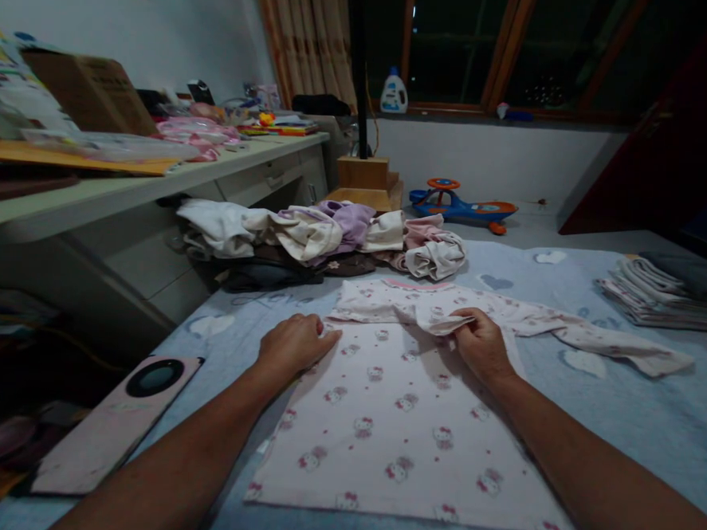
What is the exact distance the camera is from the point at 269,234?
1.785ft

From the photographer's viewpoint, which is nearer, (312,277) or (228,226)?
(228,226)

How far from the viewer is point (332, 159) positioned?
1279mm

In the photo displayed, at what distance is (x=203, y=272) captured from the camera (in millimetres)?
578

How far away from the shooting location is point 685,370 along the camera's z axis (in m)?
0.28

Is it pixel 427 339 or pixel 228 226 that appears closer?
pixel 427 339

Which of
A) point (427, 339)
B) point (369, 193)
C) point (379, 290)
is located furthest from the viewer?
point (369, 193)

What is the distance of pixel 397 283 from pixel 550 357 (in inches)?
12.37

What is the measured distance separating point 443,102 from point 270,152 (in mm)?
1670

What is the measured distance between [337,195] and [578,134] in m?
1.90

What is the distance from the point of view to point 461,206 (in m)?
1.79

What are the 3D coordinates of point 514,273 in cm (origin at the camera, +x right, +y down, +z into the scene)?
(38.7, 2.7, 54.2)

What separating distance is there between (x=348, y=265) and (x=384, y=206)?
388mm

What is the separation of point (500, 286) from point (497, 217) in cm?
151.4

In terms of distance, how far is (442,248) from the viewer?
20.32 inches

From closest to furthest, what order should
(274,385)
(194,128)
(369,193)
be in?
(274,385) → (194,128) → (369,193)

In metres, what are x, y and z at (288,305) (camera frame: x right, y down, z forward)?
(-0.117, 0.101, 0.495)

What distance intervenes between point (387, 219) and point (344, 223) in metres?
0.10

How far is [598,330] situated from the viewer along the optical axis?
1.244ft

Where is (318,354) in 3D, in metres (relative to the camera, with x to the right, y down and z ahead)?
(-0.046, 0.168, 0.362)

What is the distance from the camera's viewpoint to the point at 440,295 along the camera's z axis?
486mm

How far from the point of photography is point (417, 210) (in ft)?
6.37

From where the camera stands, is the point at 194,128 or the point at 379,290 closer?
the point at 379,290
